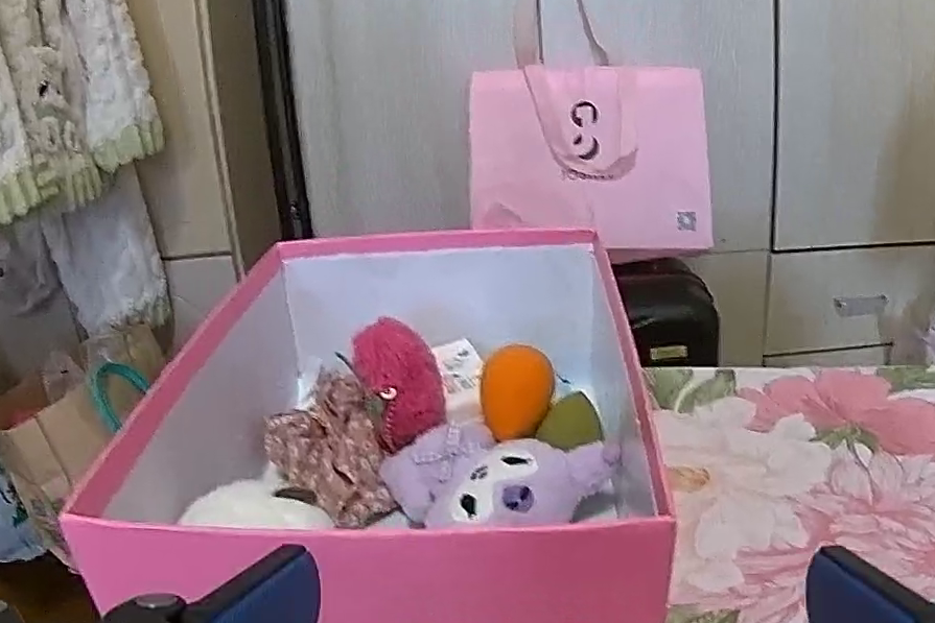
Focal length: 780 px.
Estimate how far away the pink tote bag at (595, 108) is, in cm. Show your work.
Real span ≈ 30.9 cm
Edge pixels: (471, 112), (704, 106)
Span in pixels = √((704 - 471)² + (112 - 106)²) = 233 px
Depth = focal length × real span / span in pixels = 780 × 30.9 / 233 = 103.4 cm
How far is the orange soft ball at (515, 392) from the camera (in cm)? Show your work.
Real span ≈ 3.8 cm
Edge pixels: (480, 392), (554, 392)
Span in pixels = 554 - 480 = 74 px
Depth = focal length × real span / span in pixels = 780 × 3.8 / 74 = 40.1 cm
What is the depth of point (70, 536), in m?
0.22
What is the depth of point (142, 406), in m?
0.28
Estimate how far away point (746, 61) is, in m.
1.06
